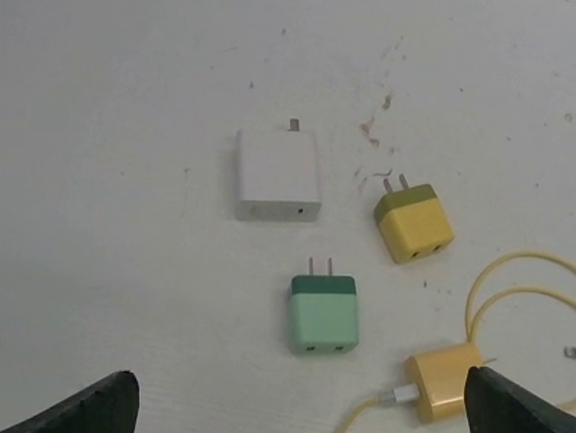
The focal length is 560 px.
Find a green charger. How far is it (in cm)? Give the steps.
Pixel: (325, 317)
Edges: (322, 275), (325, 352)
Size in pixels = sqrt((325 - 322)**2 + (352 - 275)**2) = 77 px
Actual size ~ 4.8 cm
Depth = focal length * actual size / size in pixels = 560 * 4.8 / 77 = 34.9 cm
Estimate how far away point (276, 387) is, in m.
0.35
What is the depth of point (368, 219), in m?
0.40
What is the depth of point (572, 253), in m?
0.43
